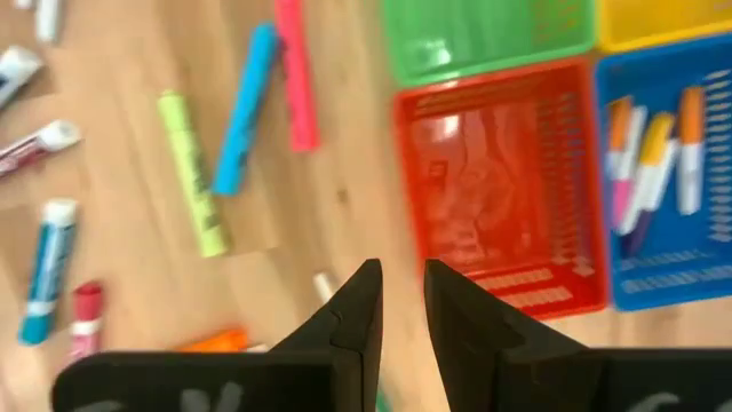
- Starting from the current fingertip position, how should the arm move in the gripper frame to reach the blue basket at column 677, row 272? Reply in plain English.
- 7.8 inches to the right, 2.8 inches down and 4.7 inches forward in the hand's frame.
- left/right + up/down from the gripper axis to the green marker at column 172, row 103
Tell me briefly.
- It's 5.7 inches to the left and 1.3 inches up.
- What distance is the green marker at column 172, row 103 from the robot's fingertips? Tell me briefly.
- Close to 8.9 inches.
